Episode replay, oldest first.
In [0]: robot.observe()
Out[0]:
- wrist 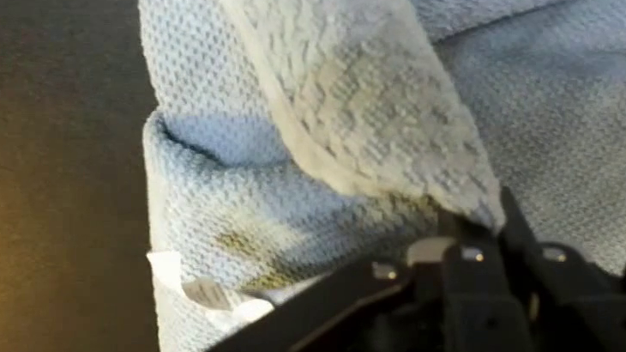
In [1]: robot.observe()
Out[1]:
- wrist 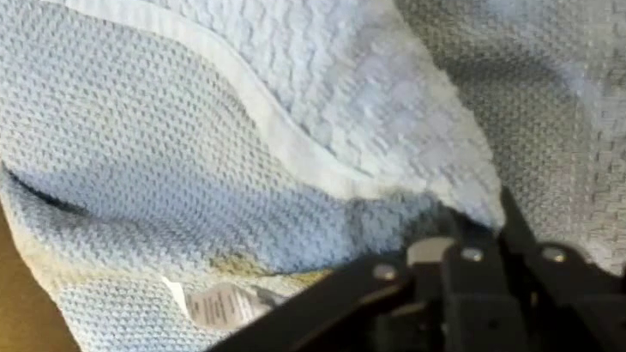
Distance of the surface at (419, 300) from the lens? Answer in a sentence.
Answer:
The surface at (419, 300) has a depth from the camera of 12.1cm.
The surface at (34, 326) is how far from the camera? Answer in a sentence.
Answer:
Along the camera's viewing axis, the surface at (34, 326) is 37.1cm out.
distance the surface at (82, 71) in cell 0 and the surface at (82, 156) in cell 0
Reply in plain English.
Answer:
Straight-line distance, the surface at (82, 71) in cell 0 to the surface at (82, 156) in cell 0: 4.5cm.
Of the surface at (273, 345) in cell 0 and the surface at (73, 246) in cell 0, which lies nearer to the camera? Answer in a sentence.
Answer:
Checking the surface at (273, 345) in cell 0 against the surface at (73, 246) in cell 0, the one with less depth is the surface at (273, 345) in cell 0.
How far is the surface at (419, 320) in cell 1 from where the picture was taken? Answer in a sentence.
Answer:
The depth of the surface at (419, 320) in cell 1 is 12.2cm.
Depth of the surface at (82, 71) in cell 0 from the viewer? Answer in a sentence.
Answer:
Measured from the camera, the surface at (82, 71) in cell 0 is 32.3cm away.
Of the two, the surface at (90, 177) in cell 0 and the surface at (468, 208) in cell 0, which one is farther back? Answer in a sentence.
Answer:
When the surface at (90, 177) in cell 0 and the surface at (468, 208) in cell 0 are compared by camera distance, the farther is the surface at (90, 177) in cell 0.
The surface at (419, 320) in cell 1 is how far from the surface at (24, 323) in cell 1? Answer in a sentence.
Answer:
The direct distance between the surface at (24, 323) in cell 1 and the surface at (419, 320) in cell 1 works out to 31.3cm.
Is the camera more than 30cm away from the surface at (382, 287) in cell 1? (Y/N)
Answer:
N
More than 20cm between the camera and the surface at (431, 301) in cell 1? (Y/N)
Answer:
N
